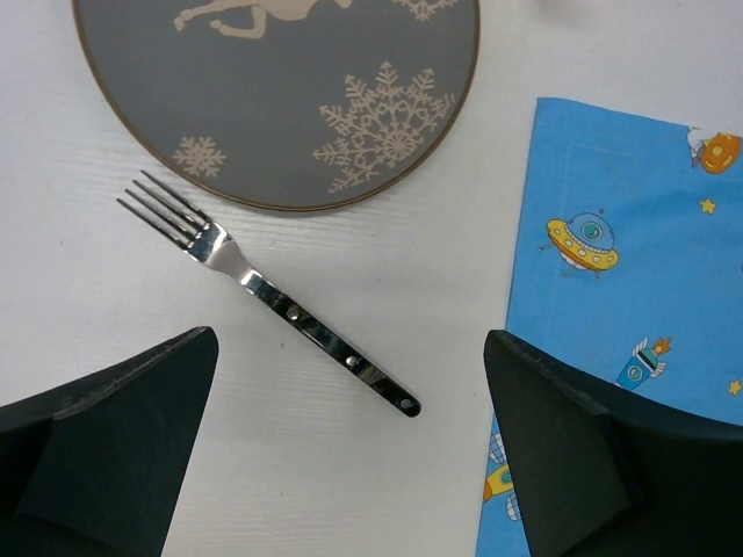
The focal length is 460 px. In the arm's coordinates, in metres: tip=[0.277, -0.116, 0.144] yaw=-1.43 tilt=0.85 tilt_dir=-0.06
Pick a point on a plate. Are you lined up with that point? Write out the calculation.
Plate: pixel (279, 93)
Spot straight below the gripper: (312, 301)
Offset right in the picture ≈ -0.020 m
Offset up in the picture ≈ 0.119 m
Picture right, in the arm's axes = (cos(yaw), sin(yaw)) = (cos(-1.43), sin(-1.43)) = (0.140, -0.990)
Picture up, in the arm's axes = (-sin(yaw), cos(yaw)) = (0.990, 0.140)
Move = offset right × picture right + offset up × picture up = -0.020 × (0.140, -0.990) + 0.119 × (0.990, 0.140) = (0.115, 0.036) m
Goal = tip + move = (0.277, -0.116) + (0.115, 0.036) = (0.392, -0.080) m
Distance to move = √(0.115² + 0.036²) = 0.121 m
Lined up (within 0.02 m)? 0.121 ≥ 0.02, so no
